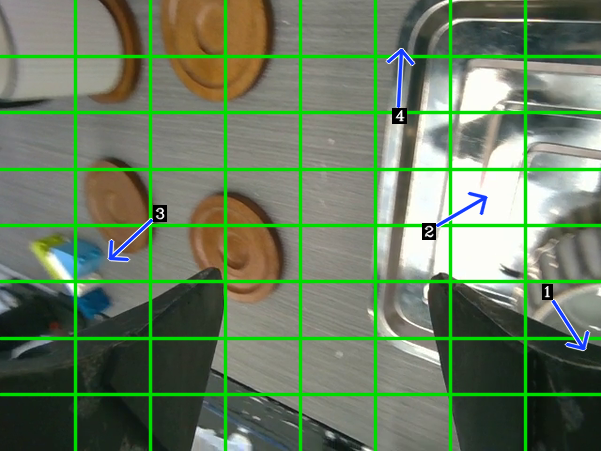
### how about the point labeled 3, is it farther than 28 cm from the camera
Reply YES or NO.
YES.

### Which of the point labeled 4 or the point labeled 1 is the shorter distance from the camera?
The point labeled 1.

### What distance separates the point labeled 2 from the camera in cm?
Approximately 25.7 cm.

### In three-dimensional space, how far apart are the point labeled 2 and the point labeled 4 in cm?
Approximately 10.9 cm.

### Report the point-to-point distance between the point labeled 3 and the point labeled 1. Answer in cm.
Approximately 55.0 cm.

